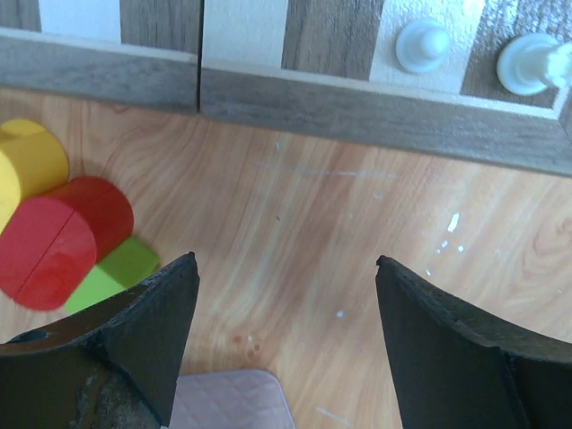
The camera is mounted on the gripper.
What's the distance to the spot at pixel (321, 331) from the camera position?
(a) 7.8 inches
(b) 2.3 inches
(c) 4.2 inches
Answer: a
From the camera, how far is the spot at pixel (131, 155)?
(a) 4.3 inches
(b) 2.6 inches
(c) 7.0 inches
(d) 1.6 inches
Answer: c
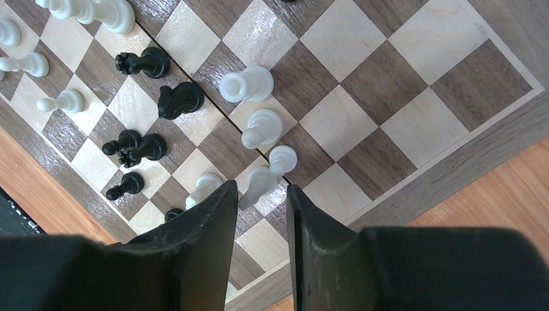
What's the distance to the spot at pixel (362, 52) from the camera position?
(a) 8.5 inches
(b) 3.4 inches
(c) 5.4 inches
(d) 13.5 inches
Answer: c
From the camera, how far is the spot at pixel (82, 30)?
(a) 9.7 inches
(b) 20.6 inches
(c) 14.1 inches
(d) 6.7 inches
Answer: d
